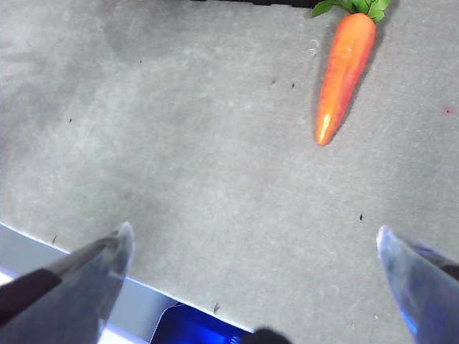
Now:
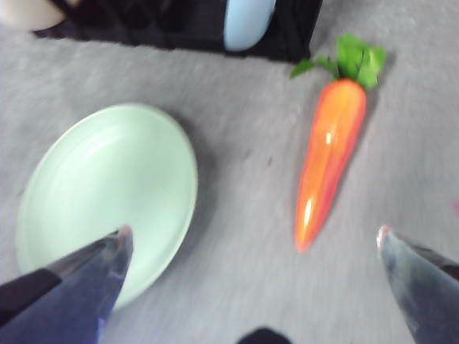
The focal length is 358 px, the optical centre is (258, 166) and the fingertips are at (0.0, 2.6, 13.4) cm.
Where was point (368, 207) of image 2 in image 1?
[376, 115]
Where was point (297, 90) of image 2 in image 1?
[316, 29]
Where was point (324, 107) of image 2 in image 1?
[341, 34]
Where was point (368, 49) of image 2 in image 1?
out of view
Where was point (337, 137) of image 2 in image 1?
[352, 56]
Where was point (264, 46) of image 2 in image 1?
out of view
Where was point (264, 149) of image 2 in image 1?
[288, 76]
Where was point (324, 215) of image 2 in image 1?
[340, 118]
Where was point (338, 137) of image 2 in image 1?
[352, 56]
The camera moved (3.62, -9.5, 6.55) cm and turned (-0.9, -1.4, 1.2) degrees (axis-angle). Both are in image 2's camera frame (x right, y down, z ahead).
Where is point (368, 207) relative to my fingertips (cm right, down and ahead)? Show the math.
Same point in image 1: (376, 115)
Lens distortion: small
Corrected for the turn = (376, 115) rotated by (0.9, 1.4, -1.2) degrees = (385, 106)
Parallax in y = 106 - 207 = -101 px
Pixels from centre = 106 - 166 = -60 px
Depth = (focal length * move down - pixels from centre * move ahead) / parallax = (358 * (-9.5) - (-60) * 6.55) / (-101) = (-3401 - (-393)) / (-101) = -3008 / (-101) = 29.8 cm
Right of the camera = (x - centre x) * depth / focal length = (368 - 258) * 29.8 / 358 = 9.2 cm
Down from the camera = (y - centre y) * depth / focal length = (207 - 166) * 29.8 / 358 = 3.4 cm
From the fingertips = (right, down, depth) - fingertips = (9.2, 3.4, 29.8) - (0.0, 2.6, 13.4) = (9.2, 0.8, 16.4) cm
Between the fingers? no
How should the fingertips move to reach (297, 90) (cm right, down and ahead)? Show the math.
Same point in image 1: (316, 29)
Lens distortion: small
Corrected for the turn = (316, 29) rotated by (0.9, 1.4, -1.2) degrees = (322, 21)
Parallax in y = 21 - 90 = -69 px
Pixels from centre = 21 - 166 = -145 px
Depth = (focal length * move down - pixels from centre * move ahead) / parallax = (358 * (-9.5) - (-145) * 6.55) / (-69) = (-3401 - (-949.75)) / (-69) = -2451.25 / (-69) = 35.5 cm
Right of the camera = (x - centre x) * depth / focal length = (297 - 258) * 35.5 / 358 = 3.9 cm
Down from the camera = (y - centre y) * depth / focal length = (90 - 166) * 35.5 / 358 = -7.5 cm
From the fingertips = (right, down, depth) - fingertips = (3.9, -7.5, 35.5) - (0.0, 2.6, 13.4) = (3.9, -10.1, 22.1) cm
Between the fingers? no
